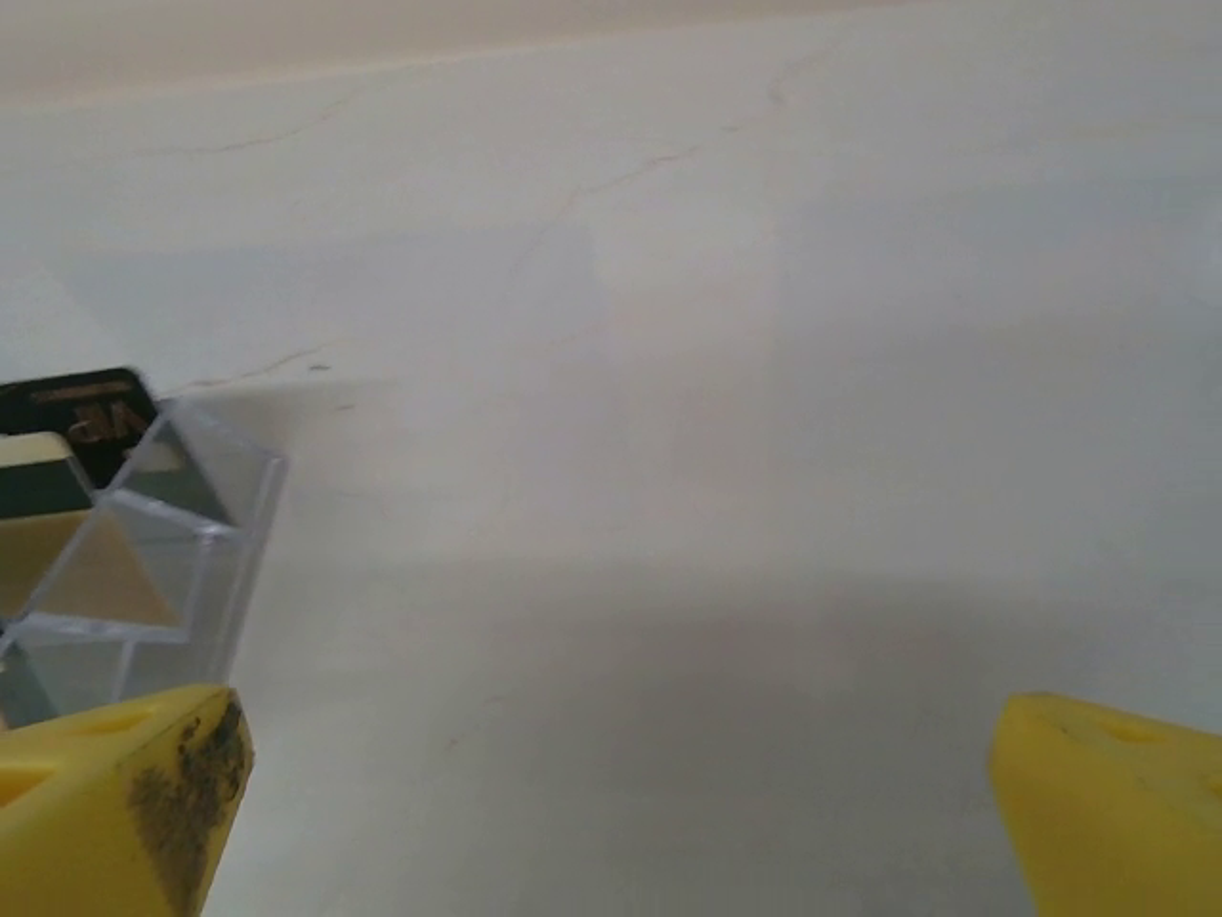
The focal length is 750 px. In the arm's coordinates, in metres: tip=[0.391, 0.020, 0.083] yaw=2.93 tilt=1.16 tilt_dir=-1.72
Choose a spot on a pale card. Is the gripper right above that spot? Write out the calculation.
Pale card: at (29, 449)
Where the gripper would land: (661, 851)
Error right in the picture ≈ -0.125 m
Error up in the picture ≈ 0.065 m
Picture right, in the arm's axes = (cos(yaw), sin(yaw)) = (cos(2.93), sin(2.93)) = (-0.978, 0.210)
Picture up, in the arm's axes = (-sin(yaw), cos(yaw)) = (-0.210, -0.978)
Move = error right * picture right + error up * picture up = -0.125 * (-0.978, 0.210) + 0.065 * (-0.210, -0.978) = (0.109, -0.090) m
Goal = tip + move = (0.391, 0.020) + (0.109, -0.090) = (0.500, -0.070) m
Length of the move = sqrt(0.109^2 + (-0.090)^2) = 0.141 m
Lined up (within 0.02 m)? 0.141 >= 0.02, so no
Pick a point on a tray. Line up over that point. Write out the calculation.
Tray: at (176, 520)
Where the gripper would land: (661, 851)
Error right in the picture ≈ -0.115 m
Error up in the picture ≈ 0.070 m
Picture right, in the arm's axes = (cos(yaw), sin(yaw)) = (cos(2.93), sin(2.93)) = (-0.978, 0.210)
Picture up, in the arm's axes = (-sin(yaw), cos(yaw)) = (-0.210, -0.978)
Move = error right * picture right + error up * picture up = -0.115 * (-0.978, 0.210) + 0.070 * (-0.210, -0.978) = (0.098, -0.093) m
Goal = tip + move = (0.391, 0.020) + (0.098, -0.093) = (0.489, -0.073) m
Length of the move = sqrt(0.098^2 + (-0.093)^2) = 0.135 m
Lined up already (within 0.02 m)? 0.135 >= 0.02, so no
